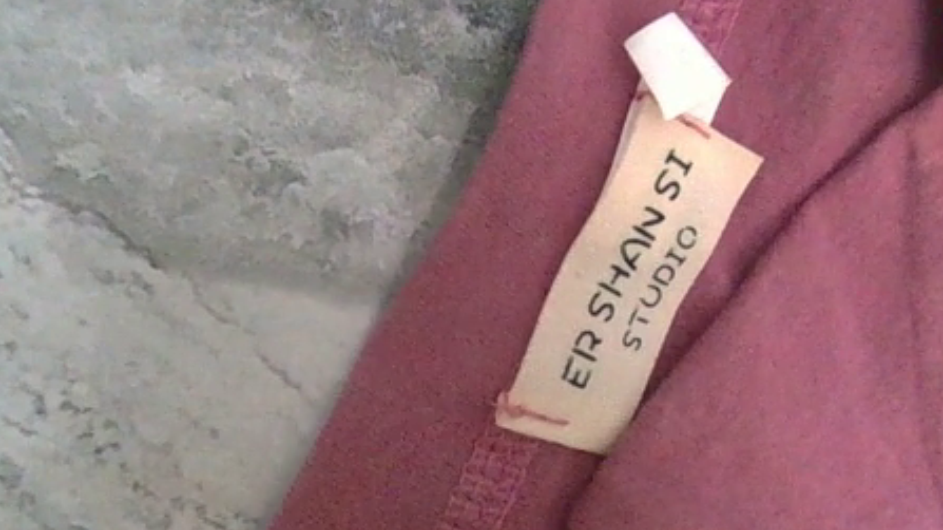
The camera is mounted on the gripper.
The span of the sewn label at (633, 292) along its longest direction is 40 mm.
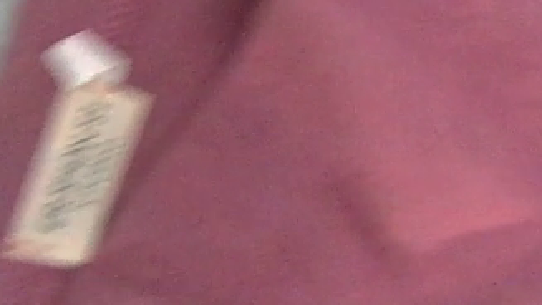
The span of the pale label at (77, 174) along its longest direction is 42 mm.
